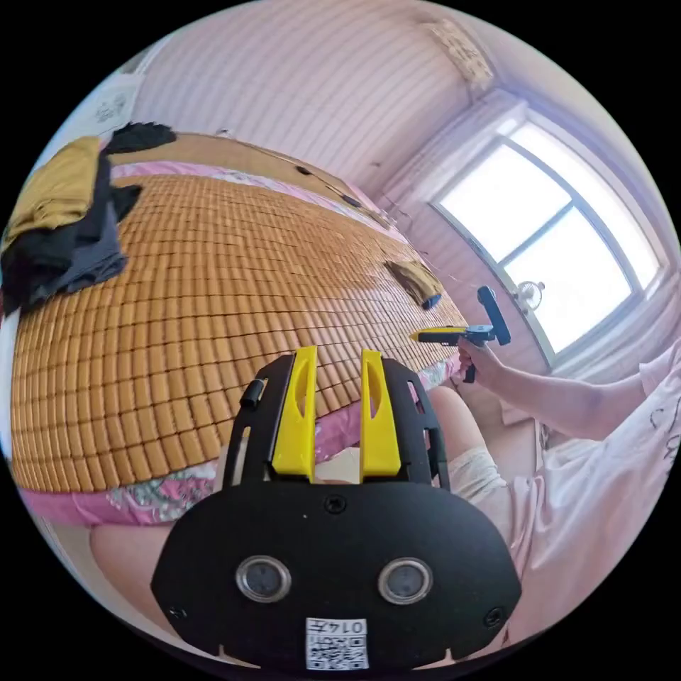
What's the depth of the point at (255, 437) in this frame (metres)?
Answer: 0.067 metres
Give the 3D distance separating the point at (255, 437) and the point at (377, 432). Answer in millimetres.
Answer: 46 millimetres
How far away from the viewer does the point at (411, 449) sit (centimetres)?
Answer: 6.5 centimetres
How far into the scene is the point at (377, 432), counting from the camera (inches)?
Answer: 2.8 inches
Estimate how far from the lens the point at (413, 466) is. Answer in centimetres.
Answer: 6.0 centimetres
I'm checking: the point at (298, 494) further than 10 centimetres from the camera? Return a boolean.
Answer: False
